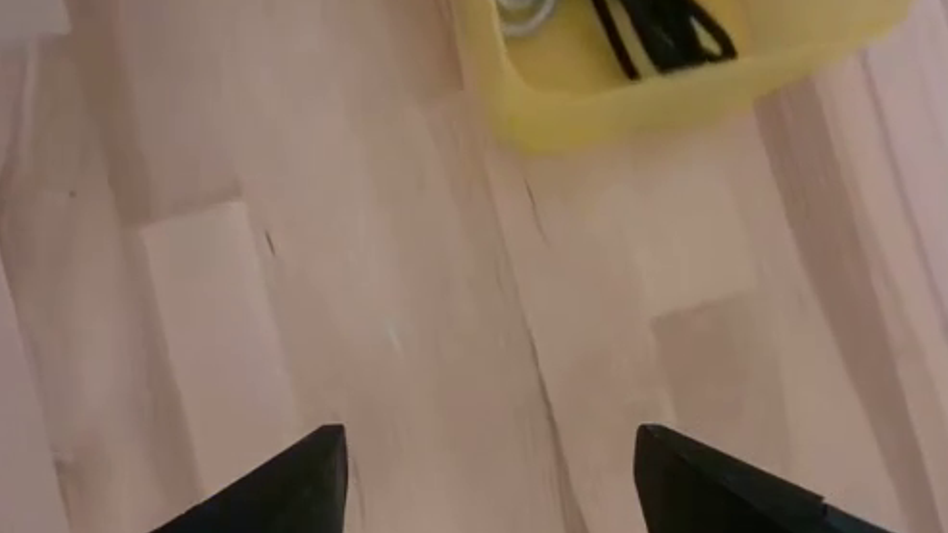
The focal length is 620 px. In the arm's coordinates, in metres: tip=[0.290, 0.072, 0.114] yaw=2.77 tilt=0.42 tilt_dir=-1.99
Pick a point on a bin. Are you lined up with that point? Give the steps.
Bin: pixel (602, 106)
Going straight down, the gripper lands at: (461, 410)
Offset right in the picture: about 0.040 m
Offset up in the picture: about 0.095 m
Picture right, in the arm's axes = (cos(yaw), sin(yaw)) = (cos(2.77), sin(2.77)) = (-0.932, 0.363)
Picture up, in the arm's axes = (-sin(yaw), cos(yaw)) = (-0.363, -0.932)
Move = offset right * picture right + offset up * picture up = 0.040 * (-0.932, 0.363) + 0.095 * (-0.363, -0.932) = (-0.072, -0.074) m
Goal = tip + move = (0.290, 0.072) + (-0.072, -0.074) = (0.218, -0.002) m
Distance to move = sqrt((-0.072)^2 + (-0.074)^2) = 0.103 m
Lined up (within 0.02 m)? 0.103 >= 0.02, so no
